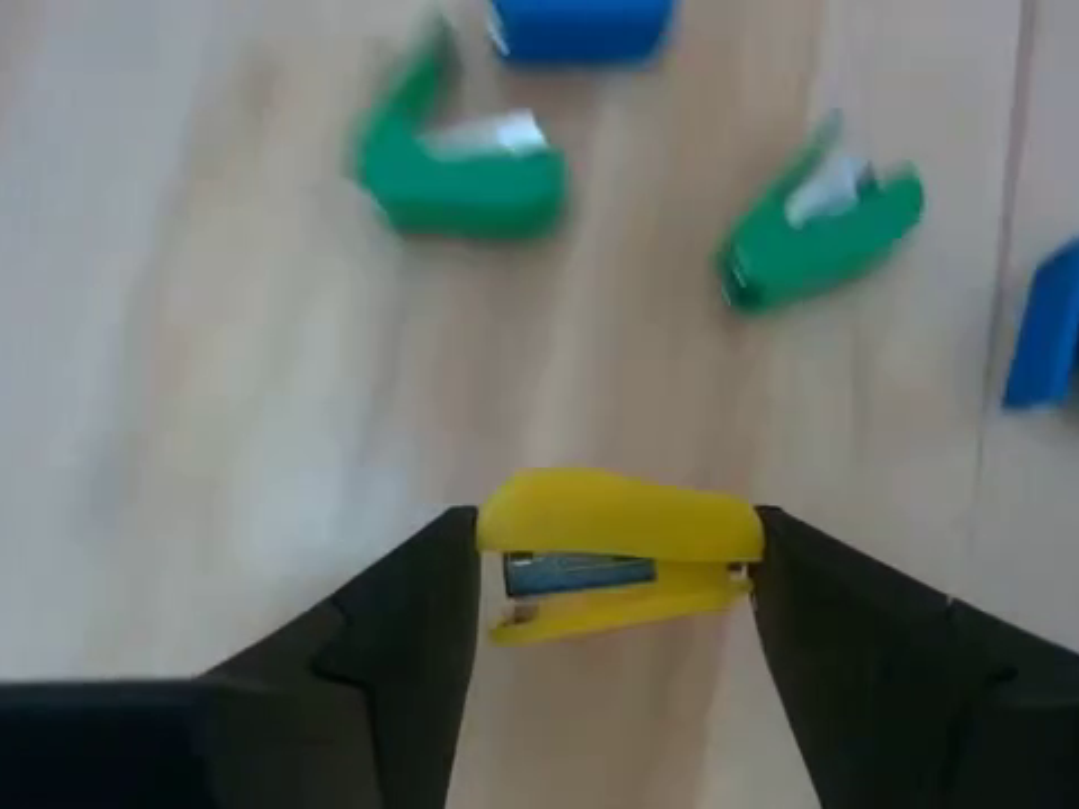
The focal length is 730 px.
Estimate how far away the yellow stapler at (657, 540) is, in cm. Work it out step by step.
Actual span ≈ 3.6 cm
Endpoints: (503, 560), (760, 527)
Apparent span = sqrt((760 - 503)^2 + (560 - 527)^2) = 259 px
Depth = focal length * actual span / apparent span = 730 * 3.6 / 259 = 10.1 cm
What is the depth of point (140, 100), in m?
0.158
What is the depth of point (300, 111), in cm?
15.8
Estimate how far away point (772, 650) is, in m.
0.097
